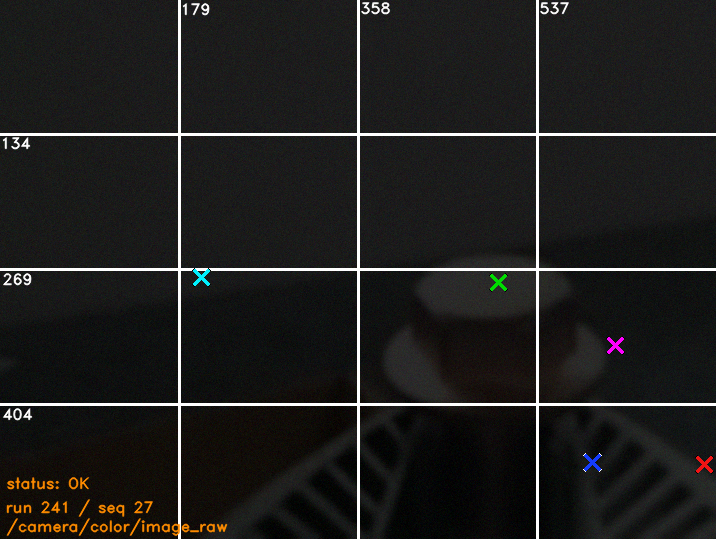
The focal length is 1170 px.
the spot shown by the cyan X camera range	560 millimeters
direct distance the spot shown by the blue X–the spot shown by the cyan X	455 millimeters
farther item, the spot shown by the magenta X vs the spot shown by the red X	the spot shown by the magenta X
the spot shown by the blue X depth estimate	115 millimeters
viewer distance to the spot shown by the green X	122 millimeters
